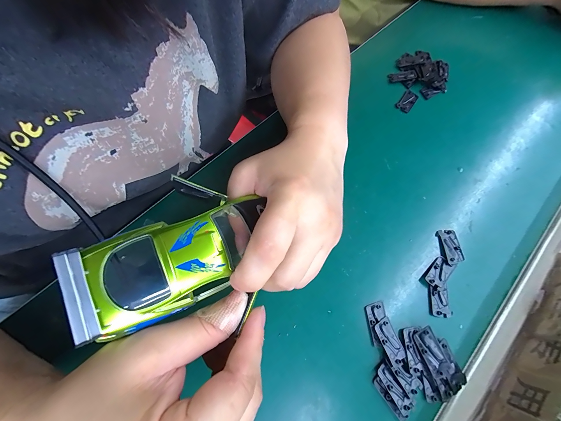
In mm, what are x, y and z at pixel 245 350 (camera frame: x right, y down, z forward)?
(-18, 71, 128)

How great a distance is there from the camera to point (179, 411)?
0.104 meters

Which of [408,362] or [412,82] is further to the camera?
[412,82]

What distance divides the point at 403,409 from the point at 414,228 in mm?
152

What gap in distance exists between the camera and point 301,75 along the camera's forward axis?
0.228m

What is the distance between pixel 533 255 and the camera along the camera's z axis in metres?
0.243

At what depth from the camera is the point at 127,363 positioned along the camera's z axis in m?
0.115

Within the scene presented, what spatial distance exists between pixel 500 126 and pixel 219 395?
39.9 centimetres

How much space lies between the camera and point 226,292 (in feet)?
0.519

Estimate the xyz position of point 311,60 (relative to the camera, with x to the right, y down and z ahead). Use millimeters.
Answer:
(28, -138, 232)

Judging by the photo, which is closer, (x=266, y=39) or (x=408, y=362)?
(x=408, y=362)

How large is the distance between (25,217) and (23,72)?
0.342 feet

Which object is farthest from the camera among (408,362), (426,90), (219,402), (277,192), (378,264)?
(426,90)

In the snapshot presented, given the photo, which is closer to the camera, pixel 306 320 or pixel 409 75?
pixel 306 320

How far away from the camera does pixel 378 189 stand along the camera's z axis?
271mm

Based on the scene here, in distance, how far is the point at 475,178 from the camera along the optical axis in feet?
0.896

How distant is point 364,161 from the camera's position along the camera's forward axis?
28.7cm

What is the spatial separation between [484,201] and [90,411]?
0.345 m

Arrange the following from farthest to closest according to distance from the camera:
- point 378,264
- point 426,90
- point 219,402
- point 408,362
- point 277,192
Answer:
1. point 426,90
2. point 378,264
3. point 408,362
4. point 277,192
5. point 219,402

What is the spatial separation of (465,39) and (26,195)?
597mm

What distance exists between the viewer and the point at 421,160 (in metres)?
0.285

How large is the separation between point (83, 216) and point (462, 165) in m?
0.370

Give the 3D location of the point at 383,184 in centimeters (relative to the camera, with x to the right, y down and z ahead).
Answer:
(11.2, -2.8, 27.4)
